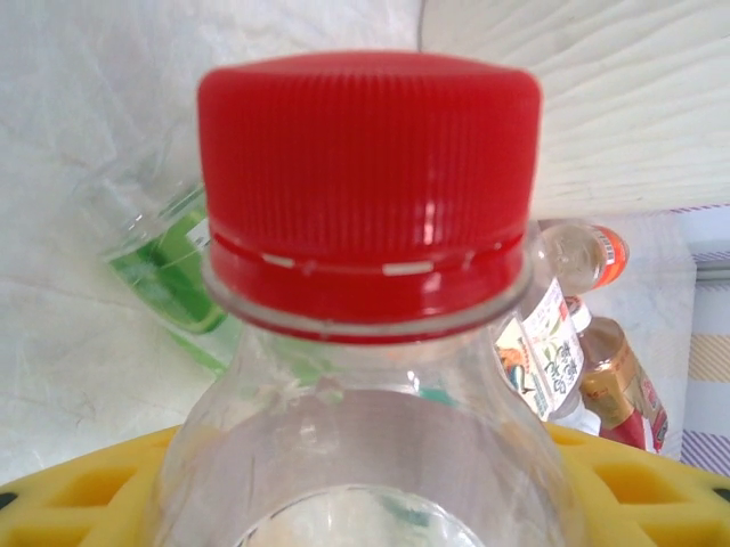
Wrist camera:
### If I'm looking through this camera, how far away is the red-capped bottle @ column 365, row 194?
The red-capped bottle @ column 365, row 194 sits about 0.057 m away.

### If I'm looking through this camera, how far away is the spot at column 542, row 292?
The spot at column 542, row 292 sits about 0.303 m away.

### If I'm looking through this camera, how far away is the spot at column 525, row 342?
The spot at column 525, row 342 sits about 0.287 m away.

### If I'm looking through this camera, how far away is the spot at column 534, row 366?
The spot at column 534, row 366 sits about 0.295 m away.

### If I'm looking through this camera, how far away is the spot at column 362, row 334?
The spot at column 362, row 334 sits about 0.064 m away.

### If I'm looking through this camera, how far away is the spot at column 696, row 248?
The spot at column 696, row 248 sits about 0.787 m away.

